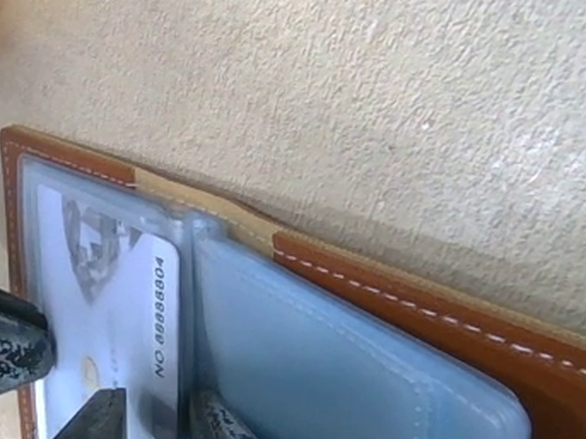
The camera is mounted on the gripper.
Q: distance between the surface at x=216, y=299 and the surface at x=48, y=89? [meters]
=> 0.072 meters
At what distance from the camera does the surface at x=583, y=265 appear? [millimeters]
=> 93 millimeters
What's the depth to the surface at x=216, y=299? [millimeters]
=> 127 millimeters
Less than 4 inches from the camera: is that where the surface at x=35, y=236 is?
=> no
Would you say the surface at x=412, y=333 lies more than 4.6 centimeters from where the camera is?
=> yes
